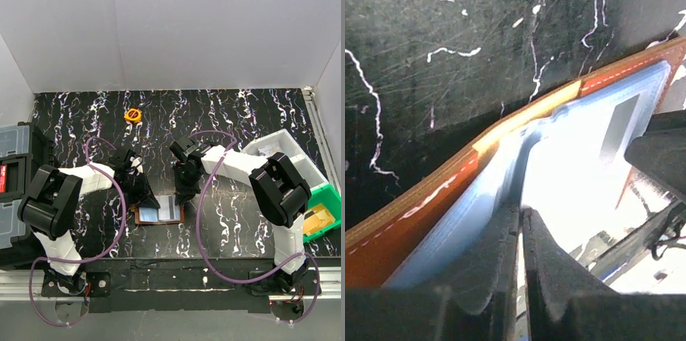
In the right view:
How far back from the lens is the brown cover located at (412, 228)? 10.4 centimeters
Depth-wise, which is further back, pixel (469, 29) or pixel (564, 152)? pixel (564, 152)
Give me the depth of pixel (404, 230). 10.3 centimeters
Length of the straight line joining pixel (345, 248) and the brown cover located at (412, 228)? 1.6 centimeters
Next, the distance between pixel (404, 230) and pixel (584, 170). 8.0 centimeters
